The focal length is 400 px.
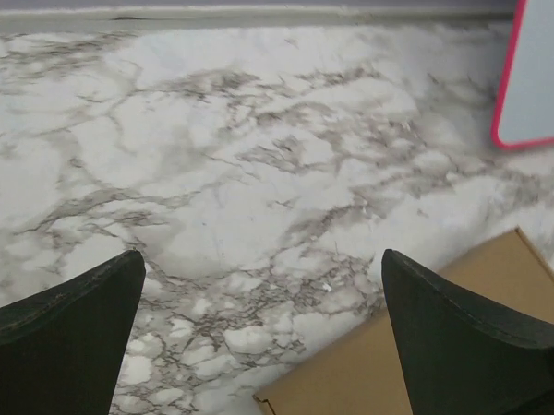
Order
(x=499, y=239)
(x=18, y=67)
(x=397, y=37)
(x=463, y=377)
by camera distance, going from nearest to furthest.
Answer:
1. (x=463, y=377)
2. (x=499, y=239)
3. (x=18, y=67)
4. (x=397, y=37)

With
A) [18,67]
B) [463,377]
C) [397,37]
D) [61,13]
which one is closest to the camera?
[463,377]

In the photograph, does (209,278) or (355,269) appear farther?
(355,269)

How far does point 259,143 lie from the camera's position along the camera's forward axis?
404mm

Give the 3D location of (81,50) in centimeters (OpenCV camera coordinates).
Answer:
(-20.2, -16.3, 41.3)

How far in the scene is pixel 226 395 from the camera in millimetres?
317

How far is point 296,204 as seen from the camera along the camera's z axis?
38.6 centimetres

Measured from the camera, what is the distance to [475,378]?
0.079 m

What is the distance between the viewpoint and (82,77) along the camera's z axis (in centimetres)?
40.1

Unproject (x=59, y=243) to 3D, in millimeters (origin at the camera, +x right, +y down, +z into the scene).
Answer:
(-185, 31, 340)

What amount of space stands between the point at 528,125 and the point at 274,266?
0.308 metres

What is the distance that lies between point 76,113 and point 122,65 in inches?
2.80

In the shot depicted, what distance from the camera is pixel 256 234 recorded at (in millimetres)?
368

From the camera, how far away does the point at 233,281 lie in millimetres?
350

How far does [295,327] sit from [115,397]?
150mm

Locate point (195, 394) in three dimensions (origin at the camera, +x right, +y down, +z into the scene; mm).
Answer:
(-64, 147, 314)

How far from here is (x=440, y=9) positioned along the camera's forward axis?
51.5 centimetres

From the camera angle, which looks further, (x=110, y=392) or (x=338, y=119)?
(x=338, y=119)

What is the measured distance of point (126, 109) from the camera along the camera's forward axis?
396mm

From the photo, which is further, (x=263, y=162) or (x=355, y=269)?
(x=263, y=162)

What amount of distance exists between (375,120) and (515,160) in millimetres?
167

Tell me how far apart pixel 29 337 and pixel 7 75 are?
407 millimetres

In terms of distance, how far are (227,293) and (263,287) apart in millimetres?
32
